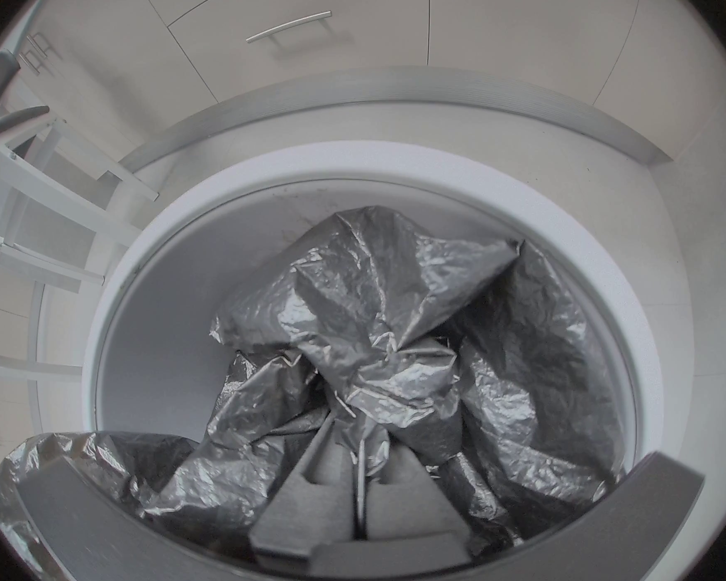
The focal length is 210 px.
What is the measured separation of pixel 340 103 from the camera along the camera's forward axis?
412 millimetres

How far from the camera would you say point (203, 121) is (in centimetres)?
40.5

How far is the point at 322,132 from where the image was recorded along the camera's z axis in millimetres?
394

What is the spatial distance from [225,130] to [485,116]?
2.252ft

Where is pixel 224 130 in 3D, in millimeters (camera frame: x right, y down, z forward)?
(-401, -469, 462)

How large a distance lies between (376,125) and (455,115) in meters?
0.179

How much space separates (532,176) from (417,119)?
10.11 inches

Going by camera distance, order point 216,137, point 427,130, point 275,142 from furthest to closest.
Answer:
point 216,137 → point 275,142 → point 427,130

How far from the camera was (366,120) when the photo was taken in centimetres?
38.7

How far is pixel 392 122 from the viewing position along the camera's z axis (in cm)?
37.7

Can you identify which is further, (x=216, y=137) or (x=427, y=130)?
(x=216, y=137)

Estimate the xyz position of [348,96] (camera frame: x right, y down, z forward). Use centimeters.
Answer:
(-3.0, -44.8, 39.1)

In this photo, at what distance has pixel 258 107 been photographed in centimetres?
40.4

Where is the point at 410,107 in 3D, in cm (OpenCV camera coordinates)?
(10.9, -40.8, 38.6)

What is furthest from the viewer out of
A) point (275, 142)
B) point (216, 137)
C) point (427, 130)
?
point (216, 137)

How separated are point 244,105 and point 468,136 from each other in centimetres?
53.2

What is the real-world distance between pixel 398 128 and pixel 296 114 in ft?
0.877

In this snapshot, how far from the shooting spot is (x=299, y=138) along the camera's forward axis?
0.397 meters

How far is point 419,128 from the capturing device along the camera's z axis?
1.196 feet

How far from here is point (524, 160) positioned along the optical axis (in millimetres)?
321

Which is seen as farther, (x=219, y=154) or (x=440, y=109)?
(x=219, y=154)

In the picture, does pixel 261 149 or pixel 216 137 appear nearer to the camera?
pixel 261 149

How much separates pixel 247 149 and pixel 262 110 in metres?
0.125
